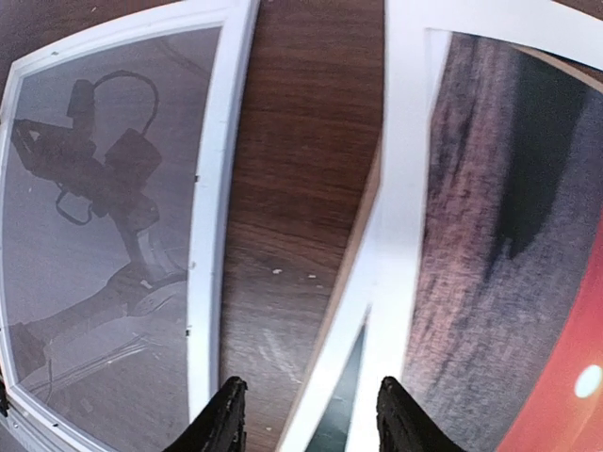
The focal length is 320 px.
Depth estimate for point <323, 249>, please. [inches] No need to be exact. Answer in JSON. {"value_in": 7}
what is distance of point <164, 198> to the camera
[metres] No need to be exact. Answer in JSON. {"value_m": 0.21}
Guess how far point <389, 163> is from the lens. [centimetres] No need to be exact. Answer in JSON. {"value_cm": 18}
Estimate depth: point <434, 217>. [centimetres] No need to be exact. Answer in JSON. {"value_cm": 17}
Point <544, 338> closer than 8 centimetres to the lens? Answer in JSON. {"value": false}
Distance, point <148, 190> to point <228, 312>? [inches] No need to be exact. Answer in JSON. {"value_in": 4}
